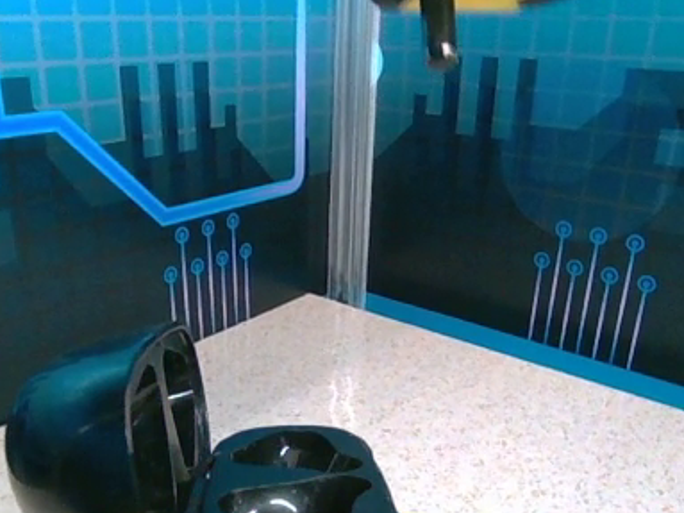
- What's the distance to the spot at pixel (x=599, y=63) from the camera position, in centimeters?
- The depth is 70.7cm.
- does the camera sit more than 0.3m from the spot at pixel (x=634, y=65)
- yep
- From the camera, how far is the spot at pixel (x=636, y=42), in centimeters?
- Depth: 68.1cm.
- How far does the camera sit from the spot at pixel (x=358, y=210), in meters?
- Estimated at 0.904m.
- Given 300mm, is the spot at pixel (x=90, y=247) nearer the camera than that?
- nope
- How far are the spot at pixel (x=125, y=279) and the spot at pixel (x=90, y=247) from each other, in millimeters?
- I'd say 55mm.
